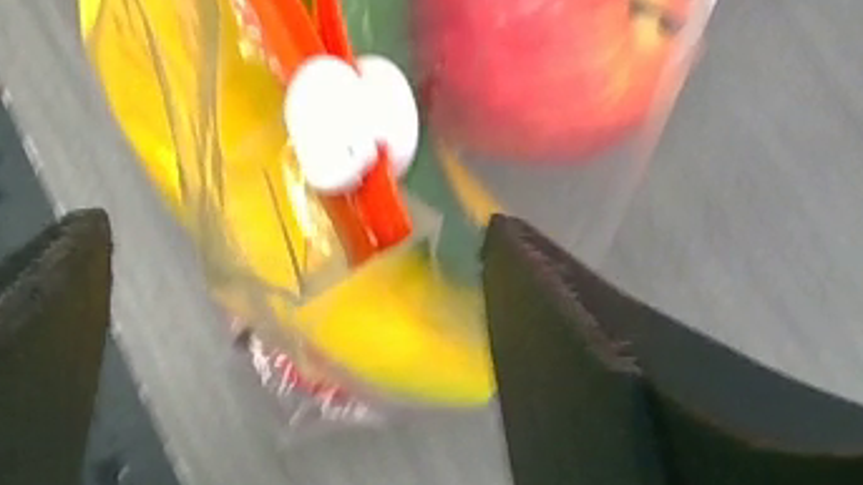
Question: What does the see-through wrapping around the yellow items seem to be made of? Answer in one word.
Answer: Plastic

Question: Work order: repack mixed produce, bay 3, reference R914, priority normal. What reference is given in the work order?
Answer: The reference given is R914.

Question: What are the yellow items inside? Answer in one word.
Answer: Bag

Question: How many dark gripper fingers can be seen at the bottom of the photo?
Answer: There are two dark gripper fingers.

Question: What's the camera's distance to the spot at <350, 126>?
Answer: approx. 11.5 cm

